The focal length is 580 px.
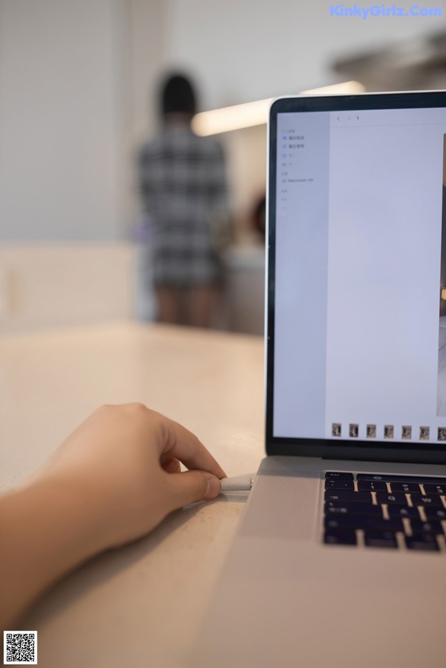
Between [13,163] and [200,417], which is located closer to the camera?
[200,417]

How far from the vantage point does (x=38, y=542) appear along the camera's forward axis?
0.28m

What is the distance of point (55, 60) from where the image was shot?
315cm

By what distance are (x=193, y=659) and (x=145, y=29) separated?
3667mm

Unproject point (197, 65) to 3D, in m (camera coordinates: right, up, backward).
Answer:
(-0.15, 1.56, -3.34)

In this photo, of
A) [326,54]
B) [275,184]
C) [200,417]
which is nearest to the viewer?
[275,184]

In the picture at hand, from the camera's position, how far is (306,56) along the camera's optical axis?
287 centimetres

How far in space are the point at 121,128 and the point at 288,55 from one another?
1032 mm

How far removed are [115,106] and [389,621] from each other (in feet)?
11.3

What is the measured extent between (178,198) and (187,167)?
148mm

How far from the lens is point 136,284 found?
1477 millimetres

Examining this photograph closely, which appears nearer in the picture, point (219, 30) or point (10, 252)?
point (10, 252)

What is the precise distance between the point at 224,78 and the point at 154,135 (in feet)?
1.66

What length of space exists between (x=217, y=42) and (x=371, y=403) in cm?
326

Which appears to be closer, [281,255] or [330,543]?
[330,543]

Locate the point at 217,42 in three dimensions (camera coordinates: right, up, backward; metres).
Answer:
(-0.03, 1.63, -3.23)

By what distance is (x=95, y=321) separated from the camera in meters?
1.37

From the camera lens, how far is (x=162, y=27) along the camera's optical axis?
3420mm

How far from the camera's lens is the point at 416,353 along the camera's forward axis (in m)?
0.43

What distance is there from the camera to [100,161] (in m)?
3.34

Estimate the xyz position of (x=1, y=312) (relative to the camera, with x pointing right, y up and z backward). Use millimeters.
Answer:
(-462, 44, -1204)

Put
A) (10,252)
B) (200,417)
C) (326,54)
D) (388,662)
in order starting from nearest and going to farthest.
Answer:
(388,662)
(200,417)
(10,252)
(326,54)

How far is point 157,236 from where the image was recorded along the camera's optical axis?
2773 millimetres
